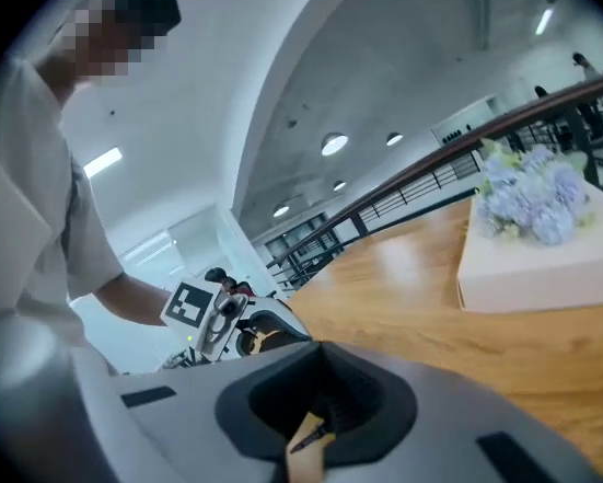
Which is at less depth: pixel (189, 184) or the dark railing at (406, 199)?
pixel (189, 184)
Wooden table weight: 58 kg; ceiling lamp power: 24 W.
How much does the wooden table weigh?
The wooden table weighs 58 kg.
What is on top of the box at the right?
Pale purple-blue flowers
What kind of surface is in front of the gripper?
It is a light brown wooden tabletop.
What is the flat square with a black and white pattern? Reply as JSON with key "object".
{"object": "fiducial marker"}
Can you see whether pixel (433, 184) or pixel (410, 334) is farther from the camera?
pixel (433, 184)
